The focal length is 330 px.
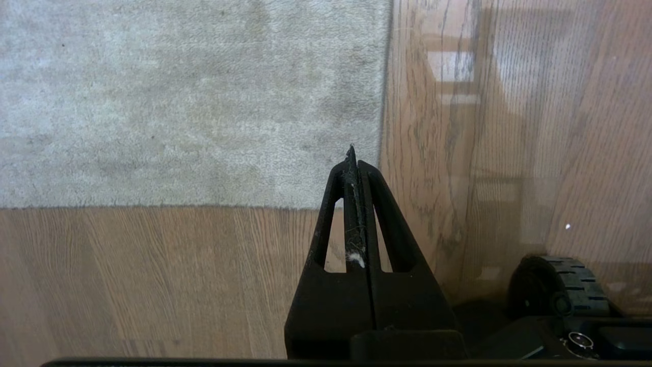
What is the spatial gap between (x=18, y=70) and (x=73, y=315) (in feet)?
1.432

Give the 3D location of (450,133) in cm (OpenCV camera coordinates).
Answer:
(18.1, -8.2, 48.2)

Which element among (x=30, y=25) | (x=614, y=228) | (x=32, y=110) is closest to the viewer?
(x=30, y=25)

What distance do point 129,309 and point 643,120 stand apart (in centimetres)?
89.1

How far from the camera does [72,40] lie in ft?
1.454

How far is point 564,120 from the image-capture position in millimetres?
470

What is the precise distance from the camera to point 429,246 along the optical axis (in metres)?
0.545

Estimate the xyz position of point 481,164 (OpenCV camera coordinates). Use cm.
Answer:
(23.3, -3.7, 49.6)

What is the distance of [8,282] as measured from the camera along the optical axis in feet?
1.955

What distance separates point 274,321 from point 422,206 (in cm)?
33.7

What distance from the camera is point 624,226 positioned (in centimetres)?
52.4

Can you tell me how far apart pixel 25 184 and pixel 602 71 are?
0.877 metres

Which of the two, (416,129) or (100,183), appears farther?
(100,183)

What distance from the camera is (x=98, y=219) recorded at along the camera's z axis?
54.7cm

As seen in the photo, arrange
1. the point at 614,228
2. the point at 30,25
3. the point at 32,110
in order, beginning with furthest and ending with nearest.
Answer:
the point at 614,228 → the point at 32,110 → the point at 30,25

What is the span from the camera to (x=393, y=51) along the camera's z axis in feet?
1.465

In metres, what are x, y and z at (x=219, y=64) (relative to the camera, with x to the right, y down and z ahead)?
(-0.145, -0.169, 0.447)

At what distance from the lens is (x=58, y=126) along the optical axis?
48.6cm

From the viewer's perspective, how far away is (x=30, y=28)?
441mm

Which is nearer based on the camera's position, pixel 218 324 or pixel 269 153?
pixel 269 153

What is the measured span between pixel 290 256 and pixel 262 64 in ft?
1.002

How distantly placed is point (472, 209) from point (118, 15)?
576mm

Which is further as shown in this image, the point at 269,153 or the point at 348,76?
the point at 269,153
